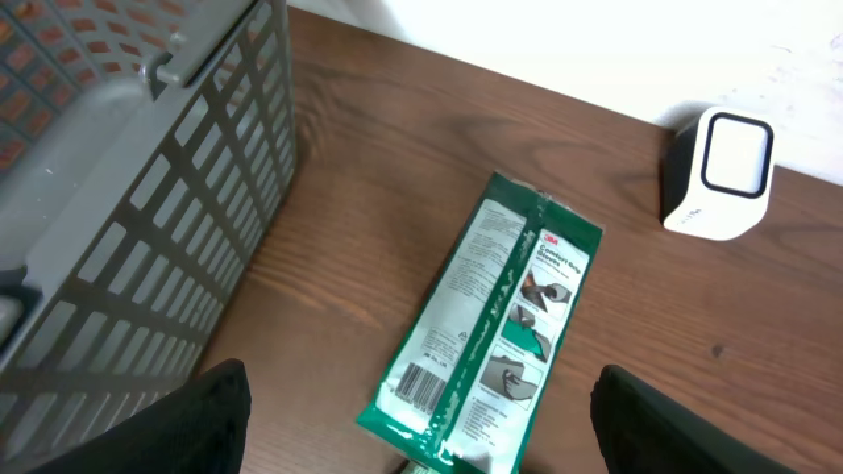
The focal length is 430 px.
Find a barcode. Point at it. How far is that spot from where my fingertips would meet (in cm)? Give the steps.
Where the fingertips would meet: at (420, 388), depth ≈ 9.5 cm
Barcode: at (419, 389), depth ≈ 36.6 cm
Forward = object depth - fingertip depth = 36.6 - 9.5 = 27.1 cm
Right of the fingertips ≈ -0.3 cm
Down from the fingertips ≈ 9.6 cm
Total distance = √(forward² + right² + down²) = √(27.1² + (-0.3)² + 9.6²) = 28.8 cm
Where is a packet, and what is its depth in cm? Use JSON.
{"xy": [449, 410], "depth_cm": 36.3}
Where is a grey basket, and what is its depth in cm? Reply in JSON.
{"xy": [138, 257], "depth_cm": 20.9}
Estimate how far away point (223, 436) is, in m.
0.08
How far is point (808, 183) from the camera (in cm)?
53.9
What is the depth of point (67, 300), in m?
0.16
